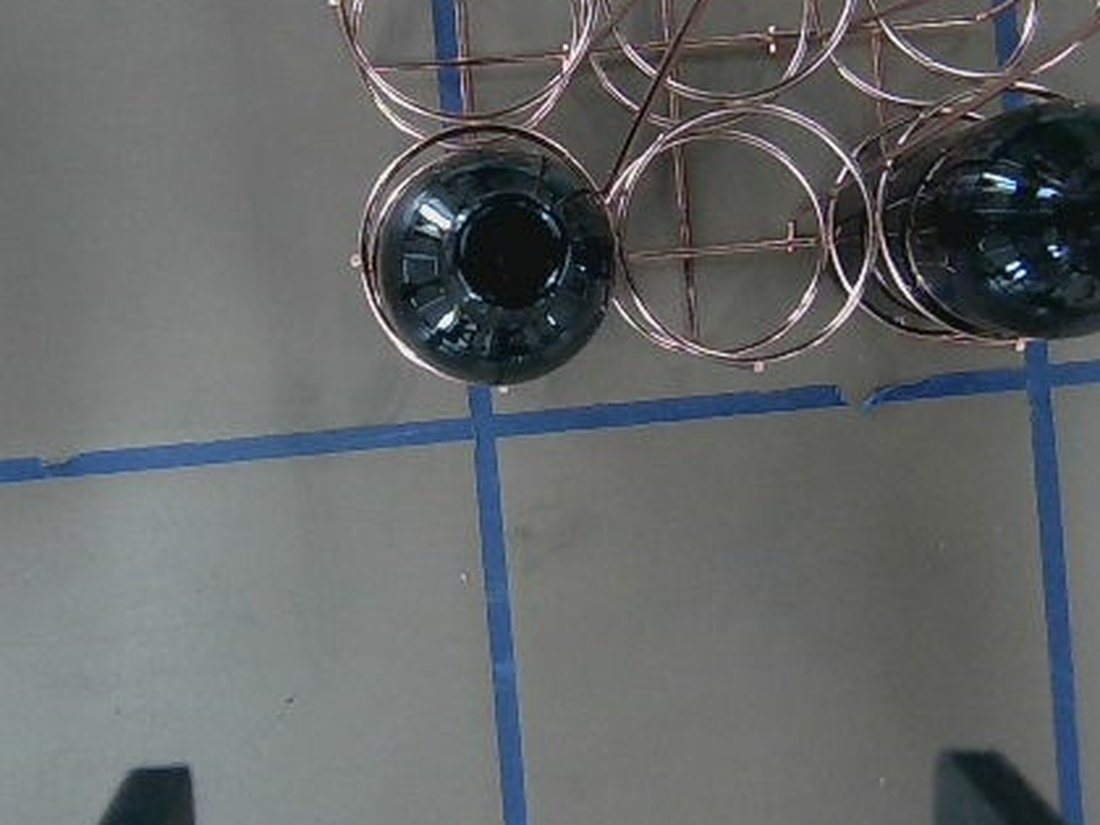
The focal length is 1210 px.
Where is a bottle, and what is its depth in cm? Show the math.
Pixel: (1041, 221)
Edges: (1089, 106), (1089, 331)
Apparent span = 331 - 106 = 225 px
True span: about 6.5 cm
Depth = focal length * true span / apparent span = 1210 * 6.5 / 225 = 35.0 cm
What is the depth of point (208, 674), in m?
0.52
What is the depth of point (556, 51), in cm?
51.6
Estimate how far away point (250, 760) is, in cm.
52.1
